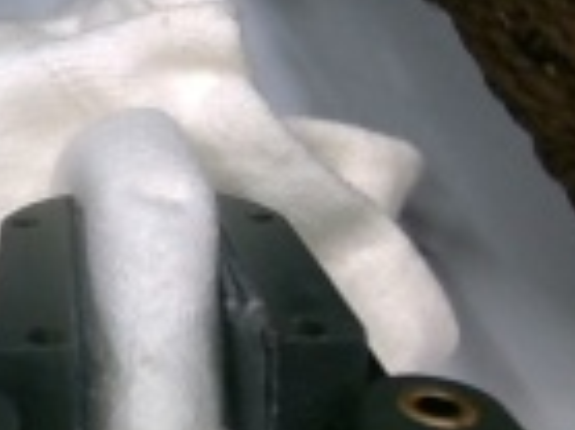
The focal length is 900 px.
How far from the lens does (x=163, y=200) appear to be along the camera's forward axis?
0.292 feet

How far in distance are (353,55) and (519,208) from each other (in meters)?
0.04

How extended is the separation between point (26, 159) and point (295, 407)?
46mm

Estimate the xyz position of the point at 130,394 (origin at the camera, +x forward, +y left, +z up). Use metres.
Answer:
(0.079, 0.014, -0.016)

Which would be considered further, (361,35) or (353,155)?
(361,35)

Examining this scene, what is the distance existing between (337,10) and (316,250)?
0.09 metres

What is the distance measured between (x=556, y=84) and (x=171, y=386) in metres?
0.10

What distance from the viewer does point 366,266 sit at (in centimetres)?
9.8

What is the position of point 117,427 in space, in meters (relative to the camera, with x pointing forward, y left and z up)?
(0.078, 0.015, -0.019)

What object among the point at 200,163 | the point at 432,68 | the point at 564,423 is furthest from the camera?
the point at 432,68

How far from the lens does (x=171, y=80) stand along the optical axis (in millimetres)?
103

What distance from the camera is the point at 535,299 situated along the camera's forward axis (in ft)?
0.50

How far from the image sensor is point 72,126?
0.10m

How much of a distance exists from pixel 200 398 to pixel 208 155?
0.103ft

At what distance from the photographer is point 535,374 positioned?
14.5 cm

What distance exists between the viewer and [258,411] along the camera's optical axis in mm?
76

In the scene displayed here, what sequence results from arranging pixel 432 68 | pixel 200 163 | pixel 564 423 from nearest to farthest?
pixel 200 163
pixel 564 423
pixel 432 68

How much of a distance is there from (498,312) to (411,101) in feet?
0.14

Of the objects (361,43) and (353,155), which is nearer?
(353,155)

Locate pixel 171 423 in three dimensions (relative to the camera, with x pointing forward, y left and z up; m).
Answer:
(0.079, 0.010, -0.018)

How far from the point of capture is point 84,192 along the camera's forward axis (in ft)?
0.30

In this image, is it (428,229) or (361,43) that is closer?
(428,229)

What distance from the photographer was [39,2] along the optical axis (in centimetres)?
17.2
